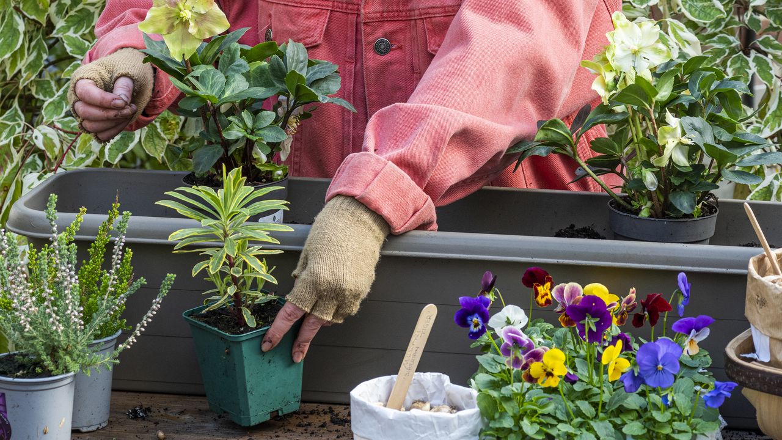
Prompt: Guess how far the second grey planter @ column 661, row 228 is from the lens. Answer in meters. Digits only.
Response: 1.194

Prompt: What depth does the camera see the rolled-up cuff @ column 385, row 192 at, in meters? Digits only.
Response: 1.070

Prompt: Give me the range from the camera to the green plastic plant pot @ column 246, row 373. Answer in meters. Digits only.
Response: 1.043

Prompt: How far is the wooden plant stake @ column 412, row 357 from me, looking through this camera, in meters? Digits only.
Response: 0.978

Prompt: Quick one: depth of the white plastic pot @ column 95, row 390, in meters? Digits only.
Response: 1.052

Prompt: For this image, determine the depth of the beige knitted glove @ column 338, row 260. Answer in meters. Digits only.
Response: 1.035

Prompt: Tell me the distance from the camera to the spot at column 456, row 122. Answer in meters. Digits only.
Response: 1.128

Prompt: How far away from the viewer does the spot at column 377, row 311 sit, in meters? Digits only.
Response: 1.100

